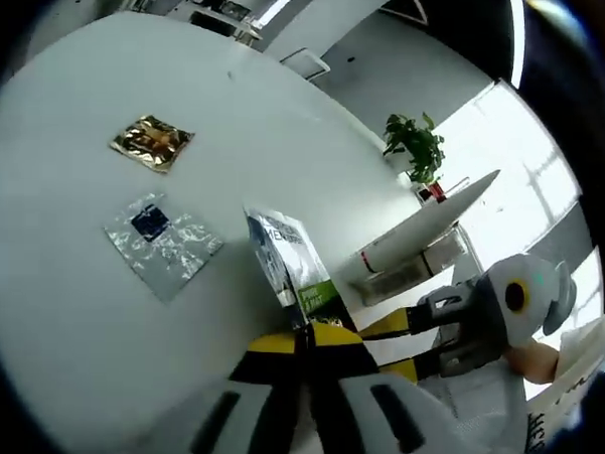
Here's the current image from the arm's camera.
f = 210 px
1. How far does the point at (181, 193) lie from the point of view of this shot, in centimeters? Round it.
14 centimeters.
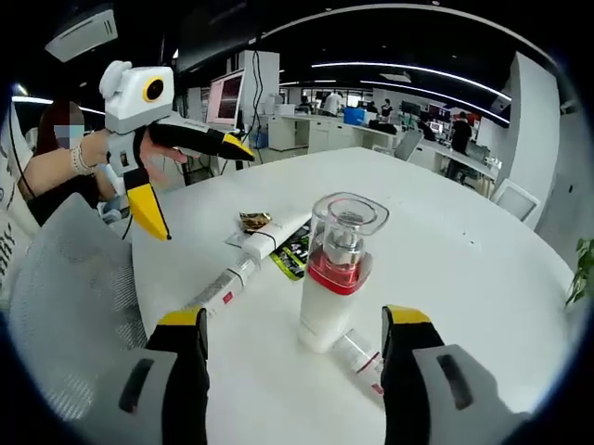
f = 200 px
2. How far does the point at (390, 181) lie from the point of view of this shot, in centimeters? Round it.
61 centimeters.
